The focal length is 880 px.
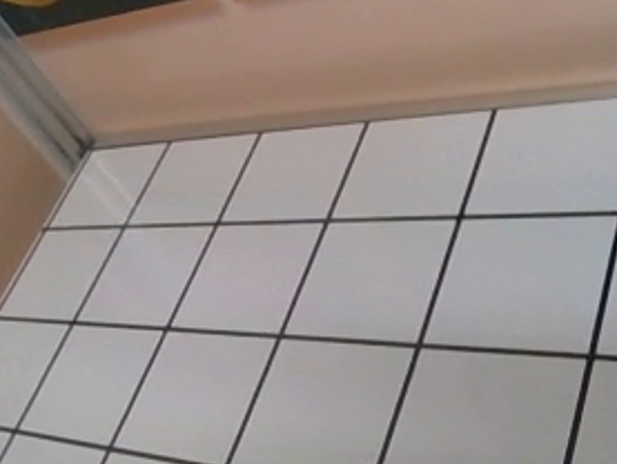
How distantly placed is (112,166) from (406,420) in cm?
43.0

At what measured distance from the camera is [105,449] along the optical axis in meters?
0.587

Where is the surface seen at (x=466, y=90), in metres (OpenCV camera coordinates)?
(0.113, -0.102, 0.672)

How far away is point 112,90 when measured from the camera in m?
0.838

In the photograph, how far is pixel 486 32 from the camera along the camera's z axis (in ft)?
2.107

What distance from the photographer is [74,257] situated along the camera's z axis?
75.0 cm

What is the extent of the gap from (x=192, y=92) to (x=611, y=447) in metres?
0.493

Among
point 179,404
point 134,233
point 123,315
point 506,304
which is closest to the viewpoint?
point 506,304

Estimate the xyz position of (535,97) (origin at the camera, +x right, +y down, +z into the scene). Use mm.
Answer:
(155, -91, 638)

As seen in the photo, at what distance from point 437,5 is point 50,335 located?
15.18 inches

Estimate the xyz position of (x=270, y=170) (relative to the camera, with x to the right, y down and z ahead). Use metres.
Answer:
(-0.032, -0.048, 0.712)

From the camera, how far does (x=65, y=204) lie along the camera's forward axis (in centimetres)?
81.4

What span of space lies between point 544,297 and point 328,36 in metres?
0.280

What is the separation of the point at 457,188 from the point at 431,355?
0.133 meters

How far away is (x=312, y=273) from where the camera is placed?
61.6cm

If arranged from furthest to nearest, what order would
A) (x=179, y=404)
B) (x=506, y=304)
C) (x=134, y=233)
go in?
(x=134, y=233), (x=179, y=404), (x=506, y=304)

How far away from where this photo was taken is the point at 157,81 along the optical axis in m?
0.803

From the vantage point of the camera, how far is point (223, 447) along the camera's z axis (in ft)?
1.793

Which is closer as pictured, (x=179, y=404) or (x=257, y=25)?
(x=179, y=404)

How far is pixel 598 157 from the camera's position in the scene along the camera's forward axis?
1.896ft

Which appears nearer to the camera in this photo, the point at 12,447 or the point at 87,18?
the point at 12,447

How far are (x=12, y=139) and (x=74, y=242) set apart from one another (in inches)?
6.33

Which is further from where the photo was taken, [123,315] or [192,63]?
[192,63]
